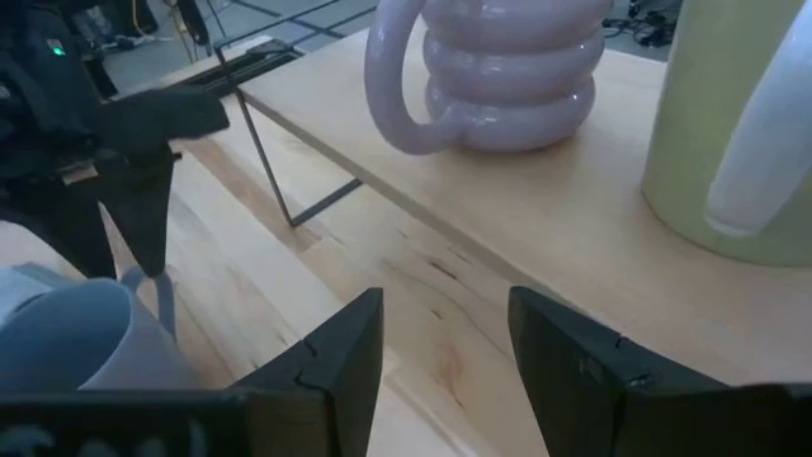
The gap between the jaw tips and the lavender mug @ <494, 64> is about 121 millimetres.
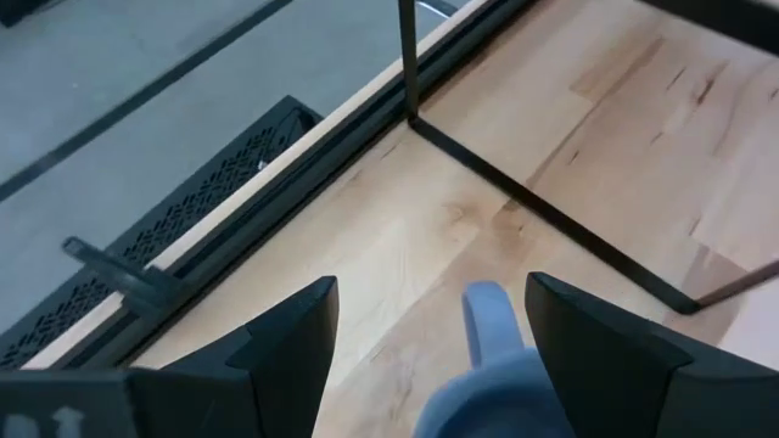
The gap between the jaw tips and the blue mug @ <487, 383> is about 33 millimetres.
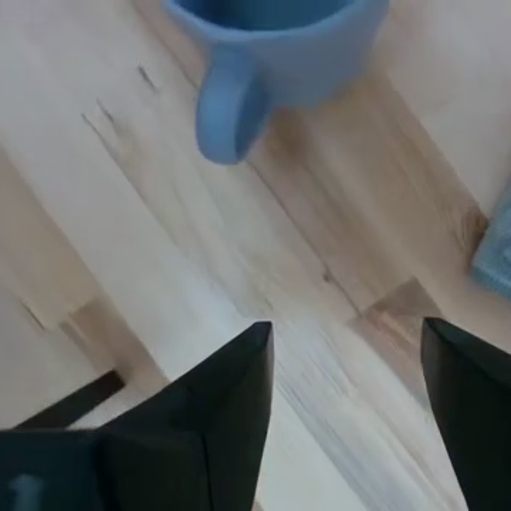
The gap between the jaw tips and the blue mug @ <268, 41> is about 84 millimetres.
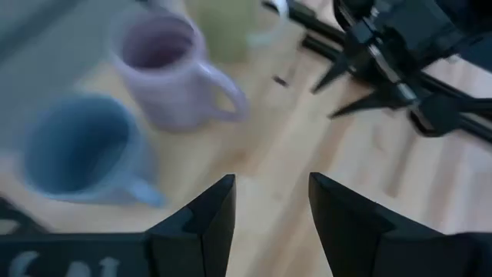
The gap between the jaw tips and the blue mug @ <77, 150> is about 305 millimetres.
